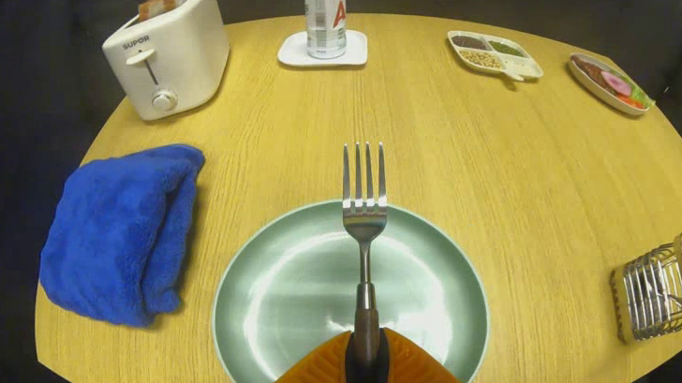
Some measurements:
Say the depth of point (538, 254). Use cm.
23.0 centimetres.
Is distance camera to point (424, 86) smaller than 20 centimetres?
No.
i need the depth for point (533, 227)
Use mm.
248 millimetres.
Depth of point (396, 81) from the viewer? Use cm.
38.3 centimetres.
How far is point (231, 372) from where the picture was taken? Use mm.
161 millimetres.
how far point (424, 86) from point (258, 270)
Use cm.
33.2 centimetres.
